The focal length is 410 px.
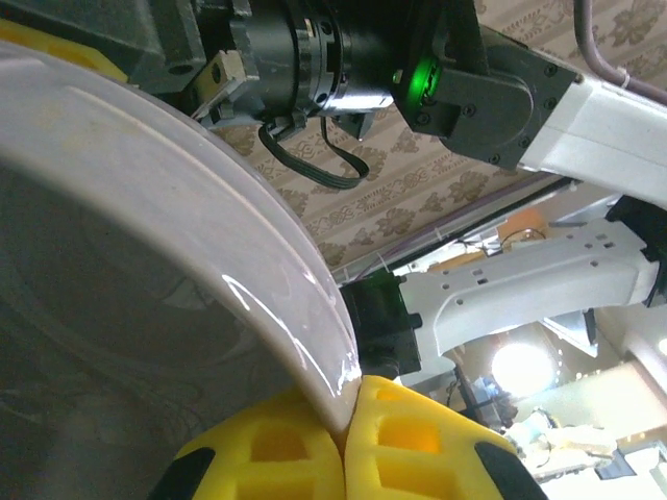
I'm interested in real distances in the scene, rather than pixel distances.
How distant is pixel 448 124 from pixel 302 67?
3.12 inches

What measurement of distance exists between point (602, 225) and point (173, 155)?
37.4cm

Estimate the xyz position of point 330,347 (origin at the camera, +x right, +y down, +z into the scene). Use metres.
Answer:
(-0.001, 0.018, 0.074)

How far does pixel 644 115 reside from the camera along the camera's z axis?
23.3 cm

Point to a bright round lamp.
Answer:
(518,367)

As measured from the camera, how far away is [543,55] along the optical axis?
0.659 ft

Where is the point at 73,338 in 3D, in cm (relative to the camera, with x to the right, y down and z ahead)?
(-8.2, 2.7, 12.5)

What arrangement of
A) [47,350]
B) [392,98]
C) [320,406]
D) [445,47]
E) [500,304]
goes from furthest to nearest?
[500,304]
[392,98]
[445,47]
[47,350]
[320,406]

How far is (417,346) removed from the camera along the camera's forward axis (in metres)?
0.331

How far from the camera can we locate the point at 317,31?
167mm

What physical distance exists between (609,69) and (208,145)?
0.817ft

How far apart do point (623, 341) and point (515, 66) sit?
3.184m

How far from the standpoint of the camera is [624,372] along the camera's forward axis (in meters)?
2.683

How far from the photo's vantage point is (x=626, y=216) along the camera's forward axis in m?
0.339

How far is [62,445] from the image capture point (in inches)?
5.28

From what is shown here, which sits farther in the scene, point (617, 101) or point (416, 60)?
point (617, 101)

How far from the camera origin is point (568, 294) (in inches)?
13.06
